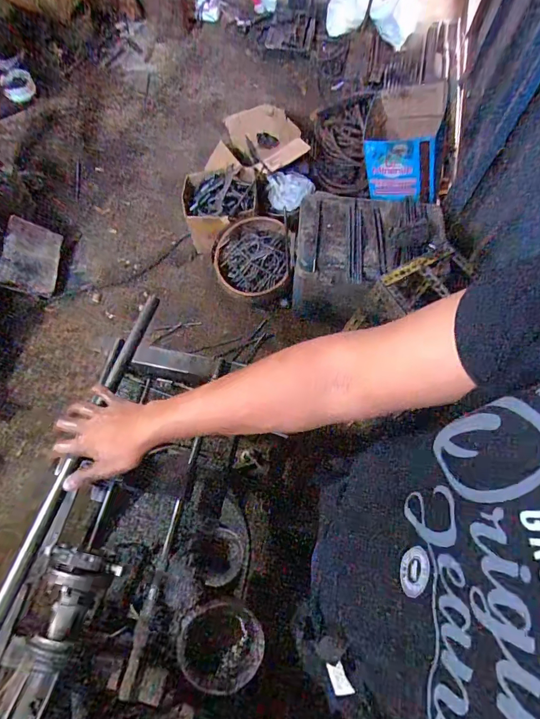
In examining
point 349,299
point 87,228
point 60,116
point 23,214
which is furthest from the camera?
point 60,116

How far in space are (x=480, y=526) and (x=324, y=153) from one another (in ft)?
5.906

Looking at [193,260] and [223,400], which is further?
[193,260]

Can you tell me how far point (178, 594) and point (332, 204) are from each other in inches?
46.01

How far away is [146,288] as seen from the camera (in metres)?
1.664

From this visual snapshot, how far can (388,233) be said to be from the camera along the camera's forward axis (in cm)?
130.5

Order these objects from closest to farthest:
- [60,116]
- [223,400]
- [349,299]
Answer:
[223,400], [349,299], [60,116]

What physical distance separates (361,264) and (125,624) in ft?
3.541

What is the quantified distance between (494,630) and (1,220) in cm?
191.7

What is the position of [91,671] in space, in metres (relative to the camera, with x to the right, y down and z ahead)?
(-0.241, 0.420, 0.548)

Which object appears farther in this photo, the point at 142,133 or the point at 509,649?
the point at 142,133

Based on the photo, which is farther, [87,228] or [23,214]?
[87,228]

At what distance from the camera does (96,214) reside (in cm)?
180.0

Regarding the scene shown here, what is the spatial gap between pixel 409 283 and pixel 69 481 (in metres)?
0.926

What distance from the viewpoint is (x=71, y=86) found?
2139mm

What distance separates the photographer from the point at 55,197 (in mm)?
1732

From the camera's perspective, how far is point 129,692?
1.843 feet

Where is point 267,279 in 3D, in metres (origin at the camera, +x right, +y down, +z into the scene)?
(-0.009, -0.296, 1.472)

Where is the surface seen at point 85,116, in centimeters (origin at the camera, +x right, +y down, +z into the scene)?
(-94.7, -124.8, 204.1)

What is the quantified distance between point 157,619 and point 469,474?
0.564 metres

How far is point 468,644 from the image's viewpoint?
20.5 centimetres

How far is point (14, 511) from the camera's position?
4.545 ft

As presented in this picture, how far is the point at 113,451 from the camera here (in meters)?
0.457
